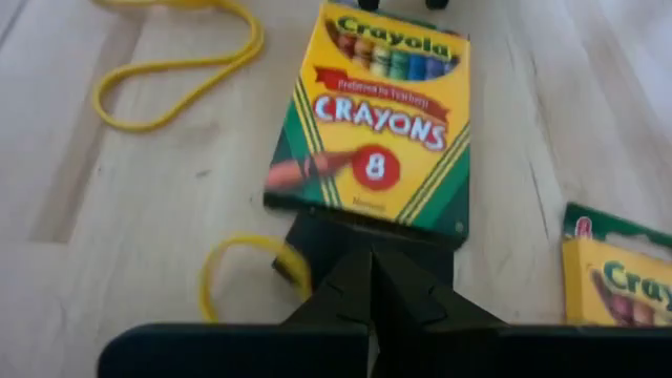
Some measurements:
Tell me the distance from the viewpoint to the crayon box at (x=370, y=164). (Unit: inches) Number only. 4.6
the crayon box at (x=370, y=164) how wide
(Unit: inches) Number only. 2.7
